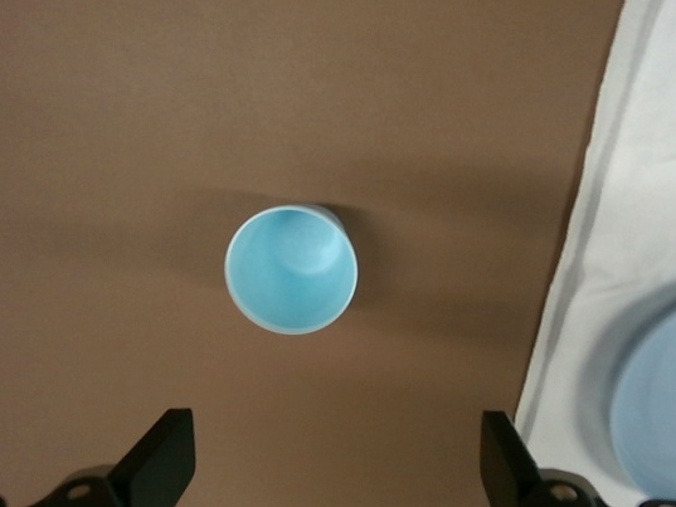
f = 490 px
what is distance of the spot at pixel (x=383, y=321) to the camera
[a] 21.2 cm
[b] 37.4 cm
b
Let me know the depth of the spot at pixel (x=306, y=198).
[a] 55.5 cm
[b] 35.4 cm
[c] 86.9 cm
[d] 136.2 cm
b
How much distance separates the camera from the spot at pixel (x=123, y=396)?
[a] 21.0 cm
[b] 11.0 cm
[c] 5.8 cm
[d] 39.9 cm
d
